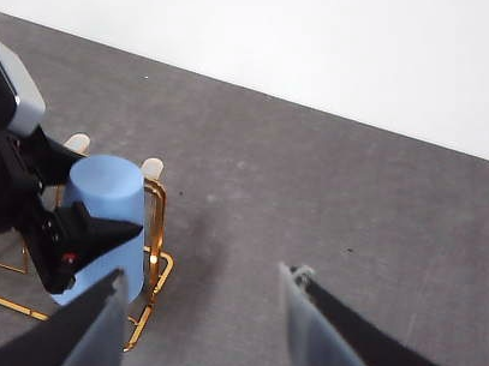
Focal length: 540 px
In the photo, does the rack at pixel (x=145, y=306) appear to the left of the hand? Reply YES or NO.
YES.
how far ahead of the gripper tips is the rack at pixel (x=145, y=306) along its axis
14.1 inches.
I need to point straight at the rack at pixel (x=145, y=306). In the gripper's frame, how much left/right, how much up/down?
2.8 inches left and 10.1 inches down.
